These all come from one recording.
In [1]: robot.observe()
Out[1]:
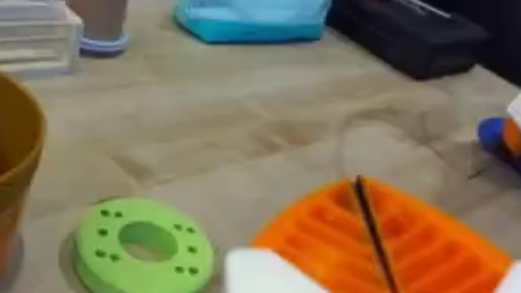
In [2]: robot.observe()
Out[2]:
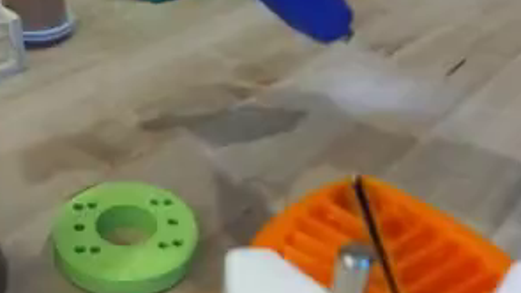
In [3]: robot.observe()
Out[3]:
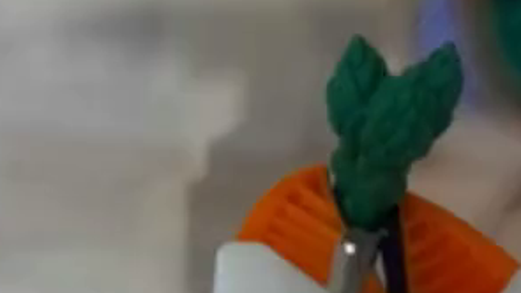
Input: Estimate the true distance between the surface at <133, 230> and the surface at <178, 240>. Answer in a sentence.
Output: distance from the surface at <133, 230> to the surface at <178, 240> is roughly 2.6 centimeters
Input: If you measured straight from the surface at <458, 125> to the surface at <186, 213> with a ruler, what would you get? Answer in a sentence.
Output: Taking depth into account, the surface at <458, 125> and the surface at <186, 213> are 15.3 centimeters apart.
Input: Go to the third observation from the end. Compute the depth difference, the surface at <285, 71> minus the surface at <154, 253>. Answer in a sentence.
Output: The additional distance from the camera to the surface at <285, 71>, beyond the surface at <154, 253>, is 33.7 centimeters.
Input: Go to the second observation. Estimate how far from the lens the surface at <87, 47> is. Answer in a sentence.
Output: Relative to the camera, the surface at <87, 47> sits at a depth of 60.7 centimeters.
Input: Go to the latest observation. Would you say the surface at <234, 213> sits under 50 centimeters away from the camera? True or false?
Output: True.
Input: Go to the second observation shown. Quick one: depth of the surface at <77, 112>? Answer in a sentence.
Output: The surface at <77, 112> appears at a camera distance of 51.4 centimeters.
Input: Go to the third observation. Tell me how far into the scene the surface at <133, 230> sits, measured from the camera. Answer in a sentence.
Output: Looking through the camera, the surface at <133, 230> is about 34.6 centimeters away.
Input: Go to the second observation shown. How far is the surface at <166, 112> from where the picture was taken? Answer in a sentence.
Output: The range from the camera to the surface at <166, 112> is 53.1 centimeters.
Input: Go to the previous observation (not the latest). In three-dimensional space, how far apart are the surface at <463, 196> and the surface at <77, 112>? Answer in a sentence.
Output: distance from the surface at <463, 196> to the surface at <77, 112> is roughly 30.6 centimeters
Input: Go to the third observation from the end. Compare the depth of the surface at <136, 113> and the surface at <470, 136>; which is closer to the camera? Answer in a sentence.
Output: Comparing the surface at <136, 113> and the surface at <470, 136>, the smaller distance from the camera belongs to the surface at <136, 113>.
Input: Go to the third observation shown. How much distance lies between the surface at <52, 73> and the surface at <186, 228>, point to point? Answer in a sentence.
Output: The surface at <52, 73> and the surface at <186, 228> sit about 11.0 centimeters from each other.
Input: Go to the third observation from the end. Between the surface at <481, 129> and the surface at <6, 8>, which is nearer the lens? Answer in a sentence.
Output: Of the surface at <6, 8> and the surface at <481, 129>, the one in front from the camera's view is the surface at <6, 8>.
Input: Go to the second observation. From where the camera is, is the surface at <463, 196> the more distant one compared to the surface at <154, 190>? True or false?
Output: True.
